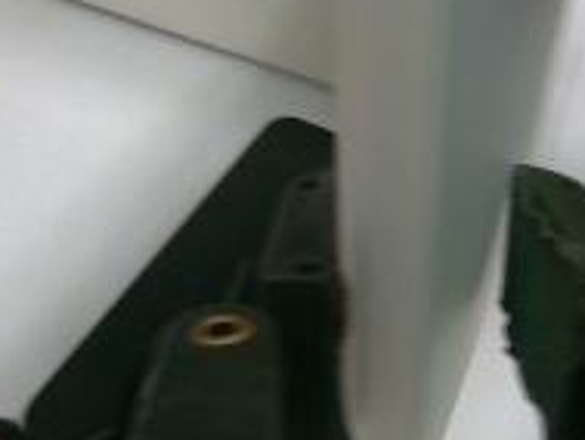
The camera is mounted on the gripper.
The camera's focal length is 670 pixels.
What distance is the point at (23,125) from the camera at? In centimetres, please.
29.3

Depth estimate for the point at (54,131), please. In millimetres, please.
293

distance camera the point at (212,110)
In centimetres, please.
30.7

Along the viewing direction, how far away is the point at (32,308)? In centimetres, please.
23.7

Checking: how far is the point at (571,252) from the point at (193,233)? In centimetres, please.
18.4

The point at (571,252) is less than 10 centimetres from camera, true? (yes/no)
yes

